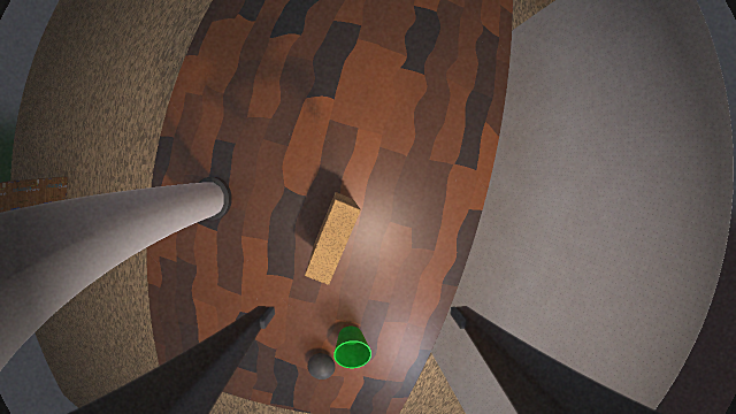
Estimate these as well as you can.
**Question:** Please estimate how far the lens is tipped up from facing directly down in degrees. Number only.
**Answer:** 10

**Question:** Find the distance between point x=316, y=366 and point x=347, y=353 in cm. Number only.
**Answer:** 8

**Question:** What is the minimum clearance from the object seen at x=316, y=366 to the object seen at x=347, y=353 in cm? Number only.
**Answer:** 3

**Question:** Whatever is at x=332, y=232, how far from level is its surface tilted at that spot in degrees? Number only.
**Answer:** 0

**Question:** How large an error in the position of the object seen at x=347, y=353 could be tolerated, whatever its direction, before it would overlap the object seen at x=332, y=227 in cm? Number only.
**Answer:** 17

